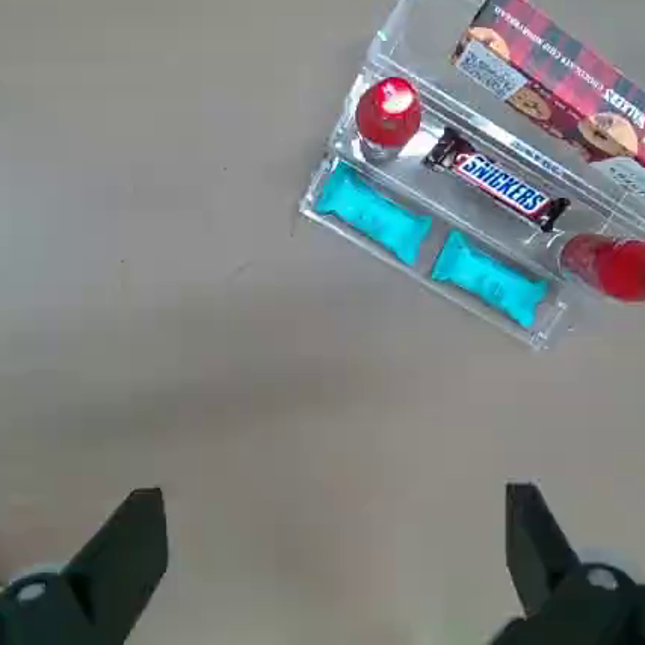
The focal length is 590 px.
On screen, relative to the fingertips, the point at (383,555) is lower.
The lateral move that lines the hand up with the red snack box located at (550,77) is 13.0cm to the right.
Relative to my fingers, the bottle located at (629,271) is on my right.
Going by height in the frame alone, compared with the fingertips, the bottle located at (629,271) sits higher.
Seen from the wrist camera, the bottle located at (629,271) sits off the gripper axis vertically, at 3.1cm up.
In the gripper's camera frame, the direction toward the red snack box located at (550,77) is up.
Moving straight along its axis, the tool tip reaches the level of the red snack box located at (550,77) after 26.8cm.
